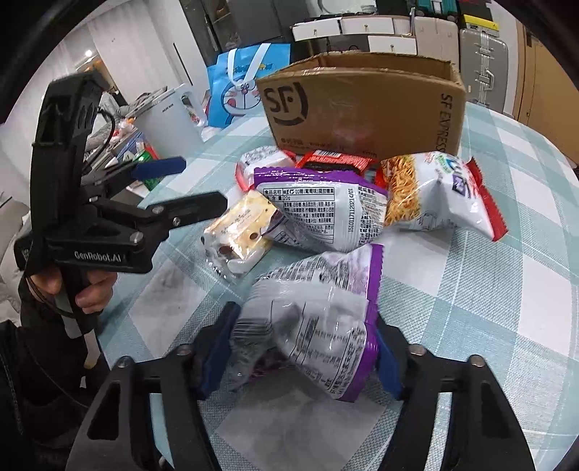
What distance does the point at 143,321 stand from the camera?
0.163 meters

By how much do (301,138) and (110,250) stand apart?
20.7 cm

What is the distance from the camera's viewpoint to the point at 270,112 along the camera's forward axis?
20.8cm

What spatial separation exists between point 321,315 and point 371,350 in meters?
0.026

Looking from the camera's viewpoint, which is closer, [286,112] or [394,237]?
[394,237]

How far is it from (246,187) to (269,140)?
0.127m

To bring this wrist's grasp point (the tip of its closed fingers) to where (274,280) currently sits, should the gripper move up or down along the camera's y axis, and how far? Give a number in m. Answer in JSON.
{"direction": "up", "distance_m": 0.023}

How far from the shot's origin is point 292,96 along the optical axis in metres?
0.175

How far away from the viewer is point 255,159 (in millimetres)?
217

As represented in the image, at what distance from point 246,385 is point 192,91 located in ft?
2.375

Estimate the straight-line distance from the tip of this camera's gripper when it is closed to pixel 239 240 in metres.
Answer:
0.075

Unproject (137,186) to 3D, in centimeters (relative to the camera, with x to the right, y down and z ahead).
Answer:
(-54.2, -21.5, 57.4)

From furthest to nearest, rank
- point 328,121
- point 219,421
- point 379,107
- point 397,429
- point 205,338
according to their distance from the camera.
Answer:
point 328,121 → point 379,107 → point 219,421 → point 205,338 → point 397,429

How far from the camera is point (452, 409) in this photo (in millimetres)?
51

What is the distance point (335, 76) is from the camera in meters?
0.136

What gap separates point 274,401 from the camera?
11.0cm

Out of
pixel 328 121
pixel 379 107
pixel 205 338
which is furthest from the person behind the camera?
pixel 328 121

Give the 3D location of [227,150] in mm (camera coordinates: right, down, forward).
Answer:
(-112, -155, 308)

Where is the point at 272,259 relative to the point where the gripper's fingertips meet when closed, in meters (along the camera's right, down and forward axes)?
(-0.022, -0.030, 0.040)

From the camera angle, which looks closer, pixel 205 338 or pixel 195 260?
pixel 205 338

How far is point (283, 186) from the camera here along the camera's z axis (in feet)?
0.391

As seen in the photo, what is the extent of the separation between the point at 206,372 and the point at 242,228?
0.124m

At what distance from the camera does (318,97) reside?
16.3 cm

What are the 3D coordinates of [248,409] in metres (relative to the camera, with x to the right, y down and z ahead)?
(-0.032, 0.097, 0.109)

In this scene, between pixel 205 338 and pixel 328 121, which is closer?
pixel 205 338

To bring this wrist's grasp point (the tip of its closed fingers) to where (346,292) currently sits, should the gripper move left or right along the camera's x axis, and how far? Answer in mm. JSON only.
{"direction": "right", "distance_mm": 19}
